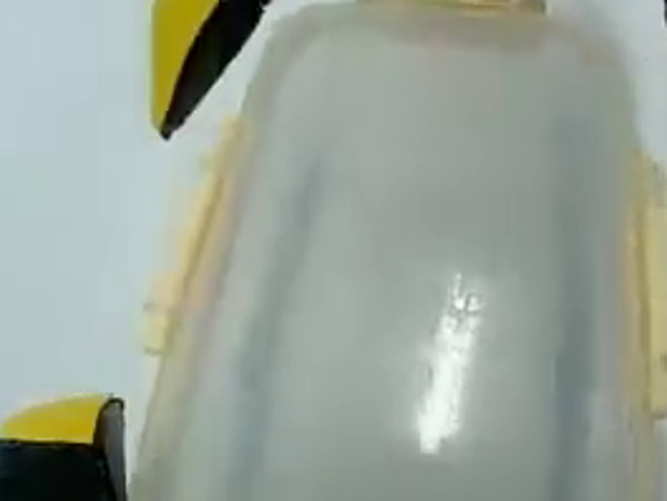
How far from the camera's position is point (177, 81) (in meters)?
0.138

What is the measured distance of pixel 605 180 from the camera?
19.1 cm

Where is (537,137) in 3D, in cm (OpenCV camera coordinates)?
(8.3, -4.6, 20.4)

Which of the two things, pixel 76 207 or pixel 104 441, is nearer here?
pixel 104 441

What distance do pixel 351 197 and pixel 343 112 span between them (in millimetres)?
43

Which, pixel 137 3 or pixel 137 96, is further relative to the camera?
pixel 137 3

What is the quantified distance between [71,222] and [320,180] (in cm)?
11.9

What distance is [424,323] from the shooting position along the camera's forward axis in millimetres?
176

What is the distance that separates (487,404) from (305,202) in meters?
0.102

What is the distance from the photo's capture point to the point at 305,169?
0.216 metres

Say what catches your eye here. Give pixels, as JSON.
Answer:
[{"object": "clear plastic food container", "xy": [411, 305]}]

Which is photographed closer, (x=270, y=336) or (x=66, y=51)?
(x=270, y=336)

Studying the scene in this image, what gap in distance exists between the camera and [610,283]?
0.175 meters

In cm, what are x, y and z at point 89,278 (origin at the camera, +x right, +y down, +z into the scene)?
(-10.5, 1.5, 21.2)

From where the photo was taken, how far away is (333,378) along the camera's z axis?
17.2 cm

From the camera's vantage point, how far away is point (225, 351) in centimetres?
18.7

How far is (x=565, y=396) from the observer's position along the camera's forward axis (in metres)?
0.161

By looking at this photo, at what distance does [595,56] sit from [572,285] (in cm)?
11.8
